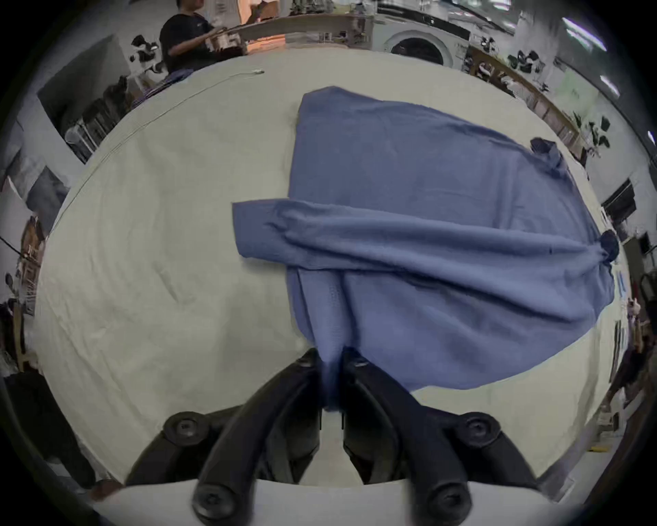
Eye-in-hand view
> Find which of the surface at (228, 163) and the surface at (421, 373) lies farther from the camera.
The surface at (228, 163), I'd say.
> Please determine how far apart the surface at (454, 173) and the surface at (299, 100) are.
About 212 mm apart.
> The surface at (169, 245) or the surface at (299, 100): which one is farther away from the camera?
The surface at (299, 100), I'd say.
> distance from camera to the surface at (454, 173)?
Roughly 151 mm from the viewpoint.
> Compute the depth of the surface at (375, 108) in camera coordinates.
About 164 mm.
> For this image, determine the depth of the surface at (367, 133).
Roughly 160 mm.
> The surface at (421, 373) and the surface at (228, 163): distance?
Best guess: 252 mm.
